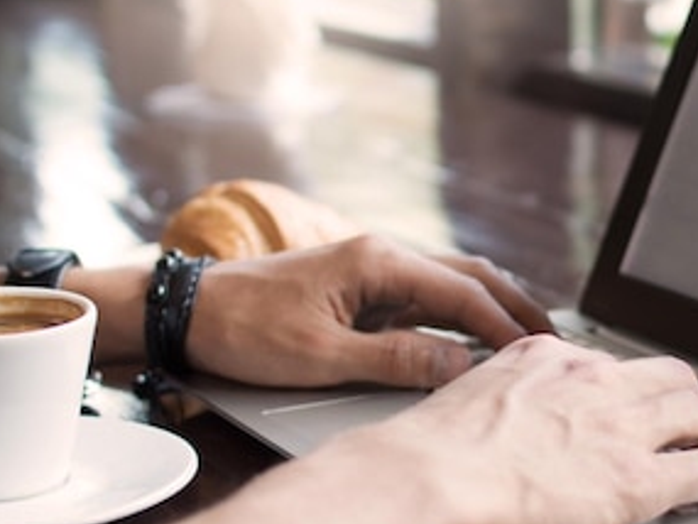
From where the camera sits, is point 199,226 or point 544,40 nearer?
point 199,226

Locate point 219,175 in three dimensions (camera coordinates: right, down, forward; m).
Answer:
(-0.12, -0.08, 1.69)

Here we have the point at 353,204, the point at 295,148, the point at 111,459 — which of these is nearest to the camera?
the point at 111,459

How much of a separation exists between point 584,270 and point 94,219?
430mm

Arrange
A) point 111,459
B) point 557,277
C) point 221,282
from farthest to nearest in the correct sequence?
point 557,277 > point 221,282 > point 111,459

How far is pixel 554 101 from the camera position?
214 cm

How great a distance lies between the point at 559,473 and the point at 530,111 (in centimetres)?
143

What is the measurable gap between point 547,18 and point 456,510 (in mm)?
1694

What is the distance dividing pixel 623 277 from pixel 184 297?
0.25 meters

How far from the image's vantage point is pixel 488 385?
0.74m

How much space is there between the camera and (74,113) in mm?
2031

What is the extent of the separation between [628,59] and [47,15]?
120cm

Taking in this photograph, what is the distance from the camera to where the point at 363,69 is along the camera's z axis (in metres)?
2.38

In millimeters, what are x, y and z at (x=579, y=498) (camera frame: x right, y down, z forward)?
(88, 91, 678)

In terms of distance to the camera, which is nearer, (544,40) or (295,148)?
(295,148)

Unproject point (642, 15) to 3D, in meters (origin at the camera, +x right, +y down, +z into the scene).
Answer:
(0.37, -0.31, 2.21)

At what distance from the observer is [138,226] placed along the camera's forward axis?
1435 mm

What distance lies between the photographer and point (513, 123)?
1982 millimetres

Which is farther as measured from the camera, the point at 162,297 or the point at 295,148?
the point at 295,148

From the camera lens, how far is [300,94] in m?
2.06

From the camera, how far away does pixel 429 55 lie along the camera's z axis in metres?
2.39

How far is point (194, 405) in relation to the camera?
0.93m

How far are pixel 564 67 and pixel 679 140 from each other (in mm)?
1170
